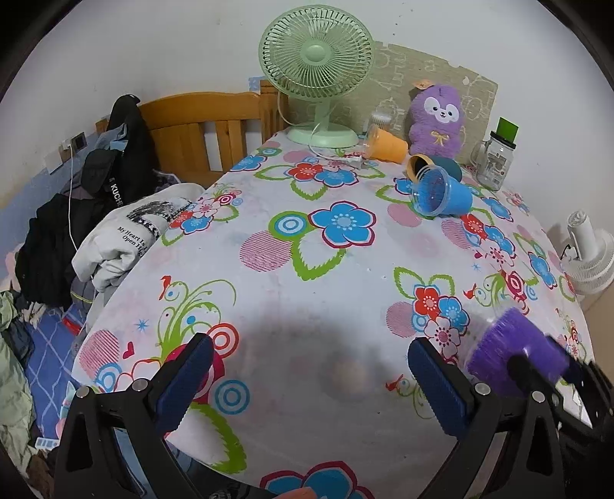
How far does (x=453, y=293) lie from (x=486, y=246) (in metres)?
0.14

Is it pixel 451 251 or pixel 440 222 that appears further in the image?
pixel 440 222

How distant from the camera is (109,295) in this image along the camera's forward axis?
1.188 feet

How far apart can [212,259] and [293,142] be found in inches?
14.94

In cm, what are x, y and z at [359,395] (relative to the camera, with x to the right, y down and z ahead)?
(3.8, 9.7, 15.7)

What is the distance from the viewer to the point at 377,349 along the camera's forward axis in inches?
7.22

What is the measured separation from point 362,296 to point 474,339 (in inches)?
5.04

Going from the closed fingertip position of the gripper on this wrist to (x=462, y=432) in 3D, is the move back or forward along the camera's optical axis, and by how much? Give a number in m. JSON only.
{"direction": "back", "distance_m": 0.078}

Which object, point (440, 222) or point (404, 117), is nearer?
point (440, 222)

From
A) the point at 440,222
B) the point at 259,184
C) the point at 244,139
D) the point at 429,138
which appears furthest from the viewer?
the point at 244,139

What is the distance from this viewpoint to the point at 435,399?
0.250 ft

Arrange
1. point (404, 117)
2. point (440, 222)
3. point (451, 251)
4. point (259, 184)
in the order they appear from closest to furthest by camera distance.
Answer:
point (451, 251) < point (440, 222) < point (259, 184) < point (404, 117)

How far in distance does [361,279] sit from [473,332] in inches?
5.29

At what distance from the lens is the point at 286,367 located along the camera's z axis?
0.562 feet

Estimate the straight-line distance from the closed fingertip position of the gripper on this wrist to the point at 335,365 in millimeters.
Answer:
64

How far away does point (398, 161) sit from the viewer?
43.1 cm

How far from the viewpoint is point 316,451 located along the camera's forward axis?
0.418 ft

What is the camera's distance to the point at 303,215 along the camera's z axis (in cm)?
29.7

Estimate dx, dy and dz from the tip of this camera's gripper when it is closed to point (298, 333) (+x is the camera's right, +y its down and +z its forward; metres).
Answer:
(-0.008, 0.020, 0.061)

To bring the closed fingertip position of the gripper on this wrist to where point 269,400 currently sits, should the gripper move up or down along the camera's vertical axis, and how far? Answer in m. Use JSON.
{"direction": "down", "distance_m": 0.063}

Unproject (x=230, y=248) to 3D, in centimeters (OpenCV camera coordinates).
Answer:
(-8.8, -2.2, 25.4)

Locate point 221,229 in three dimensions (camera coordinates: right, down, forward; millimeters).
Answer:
(-107, -47, 274)

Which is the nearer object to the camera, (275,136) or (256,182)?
(256,182)

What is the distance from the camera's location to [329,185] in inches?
13.94

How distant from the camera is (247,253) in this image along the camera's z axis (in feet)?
0.82

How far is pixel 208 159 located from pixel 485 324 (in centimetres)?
89.7

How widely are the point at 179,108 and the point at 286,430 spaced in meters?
0.88
